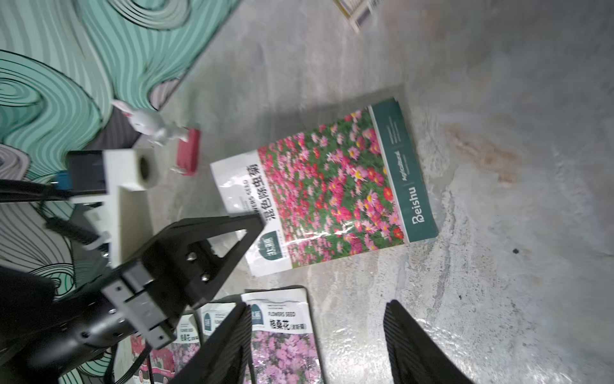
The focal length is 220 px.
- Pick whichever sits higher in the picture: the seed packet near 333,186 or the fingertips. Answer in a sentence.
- The seed packet near 333,186 is higher in the picture.
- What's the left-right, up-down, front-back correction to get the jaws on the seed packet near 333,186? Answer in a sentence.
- Head 17 mm to the right, 8 mm up and 106 mm forward.
